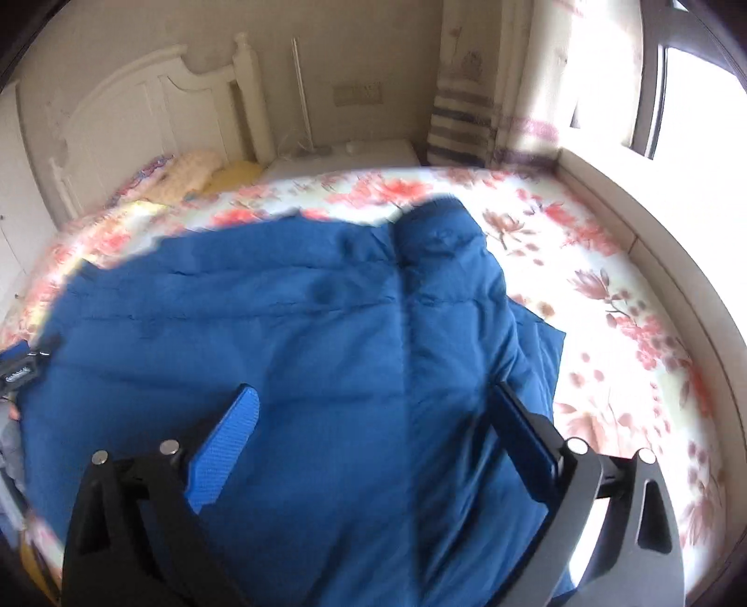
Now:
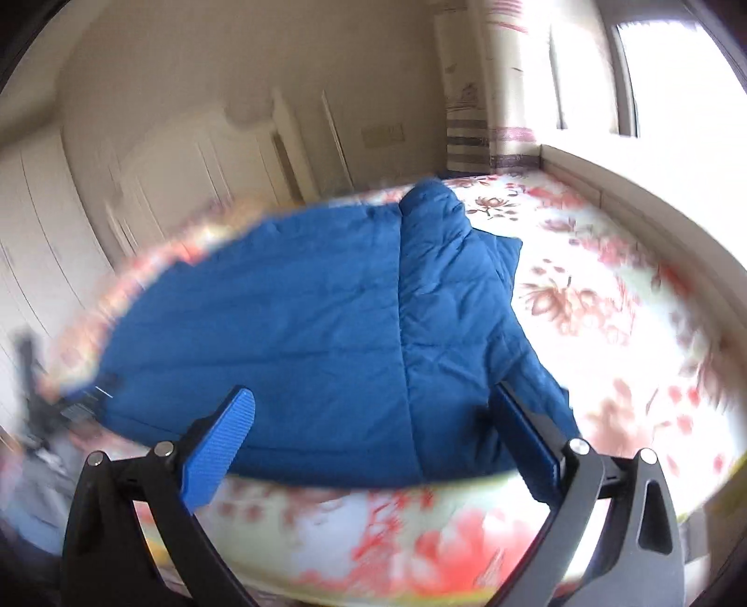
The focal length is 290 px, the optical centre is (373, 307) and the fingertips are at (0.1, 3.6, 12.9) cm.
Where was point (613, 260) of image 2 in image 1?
[649, 355]
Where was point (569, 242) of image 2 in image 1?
[607, 319]
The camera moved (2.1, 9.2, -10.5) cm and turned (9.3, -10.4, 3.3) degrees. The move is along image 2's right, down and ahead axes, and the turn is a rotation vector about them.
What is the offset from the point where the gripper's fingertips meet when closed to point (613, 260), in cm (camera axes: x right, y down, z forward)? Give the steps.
Same point in image 1: (649, 355)
Lens distortion: too large to triangulate
Estimated depth ≈ 20.5 cm
Right of the camera ≈ 23.1 cm
Down from the camera ≈ -4.6 cm
From the fingertips = (right, down, depth) - fingertips = (23.1, -4.6, 20.5) - (0.1, 3.6, 12.9) = (23.0, -8.2, 7.6) cm
Would closing now pinch that exact spot? no
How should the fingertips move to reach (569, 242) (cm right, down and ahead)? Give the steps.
Same point in image 1: (607, 319)
Lens distortion: too large to triangulate
Estimated depth ≈ 24.8 cm
Right of the camera ≈ 20.7 cm
Down from the camera ≈ -6.9 cm
From the fingertips = (right, down, depth) - fingertips = (20.7, -6.9, 24.8) - (0.1, 3.6, 12.9) = (20.6, -10.5, 11.9) cm
Would closing now pinch that exact spot? no
